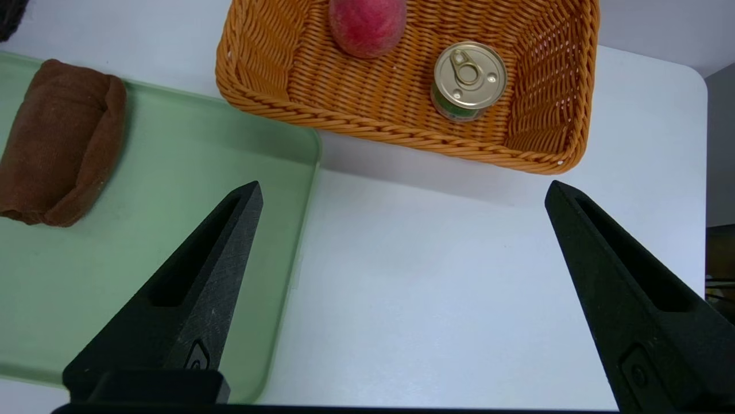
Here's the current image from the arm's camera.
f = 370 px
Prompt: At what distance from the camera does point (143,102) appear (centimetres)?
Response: About 35.5 centimetres.

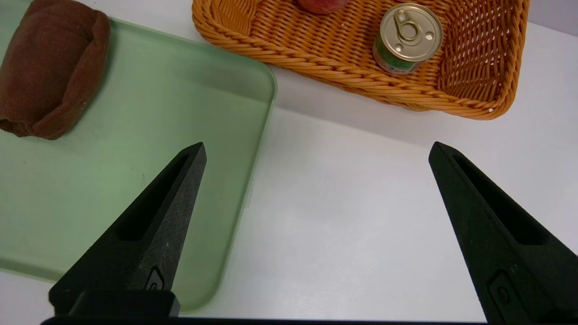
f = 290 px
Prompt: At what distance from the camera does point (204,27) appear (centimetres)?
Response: About 24.2 centimetres.

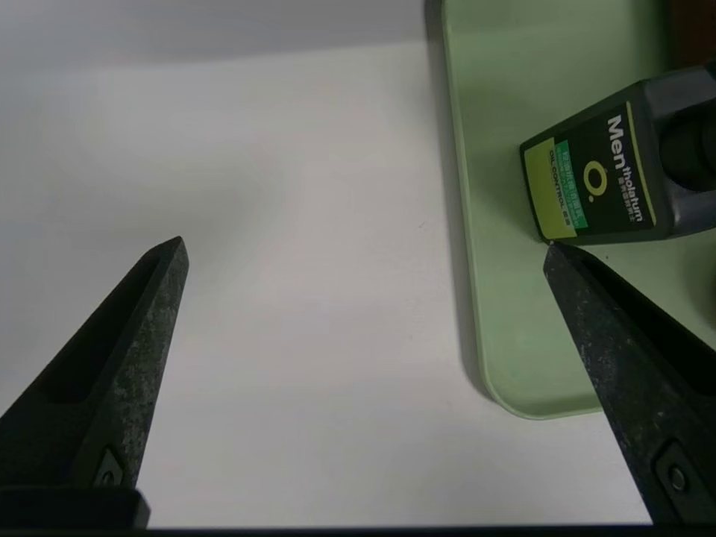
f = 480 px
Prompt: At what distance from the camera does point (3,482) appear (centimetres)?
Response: About 5.9 centimetres.

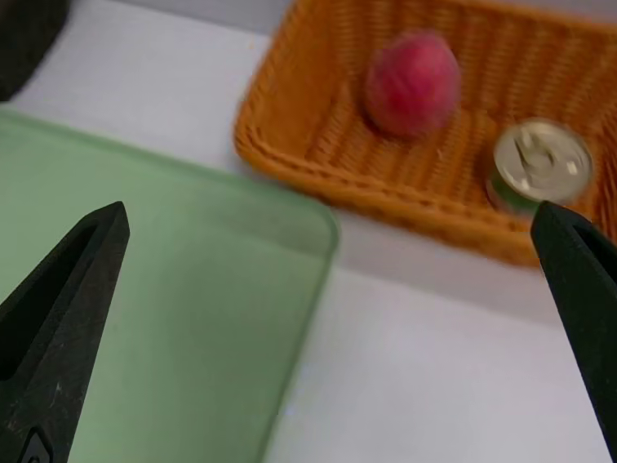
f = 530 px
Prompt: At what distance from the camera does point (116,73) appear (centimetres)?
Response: About 48.0 centimetres.

